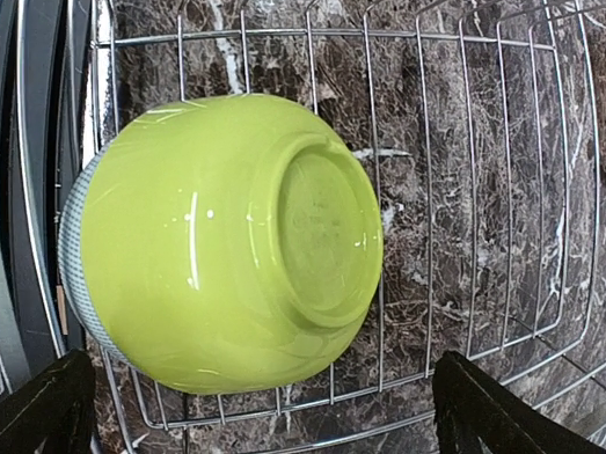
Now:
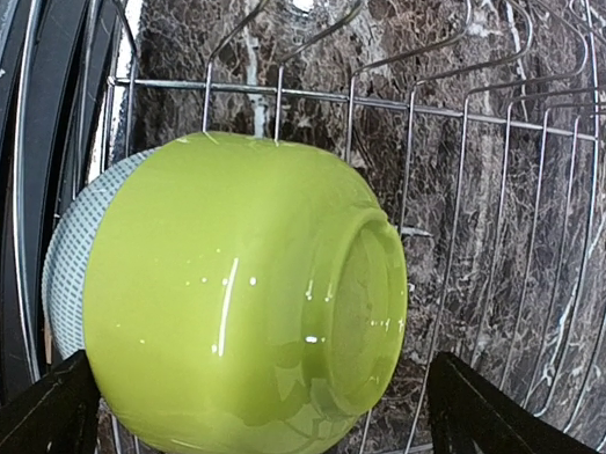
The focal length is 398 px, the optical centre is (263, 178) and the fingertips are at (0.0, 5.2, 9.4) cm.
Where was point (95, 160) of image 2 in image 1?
[88, 125]
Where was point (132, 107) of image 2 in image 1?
[115, 71]
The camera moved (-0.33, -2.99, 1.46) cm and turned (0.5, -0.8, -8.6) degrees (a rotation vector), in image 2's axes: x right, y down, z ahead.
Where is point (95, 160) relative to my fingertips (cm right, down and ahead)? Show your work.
In image 1: (88, 125)
Lens distortion: too large to triangulate
Depth ≈ 17.6 cm
Right of the camera ≈ -7.9 cm
Down from the camera ≈ -0.8 cm
From the fingertips = (right, down, depth) - fingertips = (-7.9, -0.8, 17.6) - (0.0, 5.2, 9.4) = (-7.9, -6.0, 8.2) cm
Between the fingers? no
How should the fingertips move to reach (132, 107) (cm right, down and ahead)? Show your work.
In image 1: (115, 71)
Lens distortion: too large to triangulate
Depth ≈ 17.7 cm
Right of the camera ≈ -6.1 cm
Down from the camera ≈ -3.3 cm
From the fingertips = (right, down, depth) - fingertips = (-6.1, -3.3, 17.7) - (0.0, 5.2, 9.4) = (-6.1, -8.5, 8.3) cm
Between the fingers? no
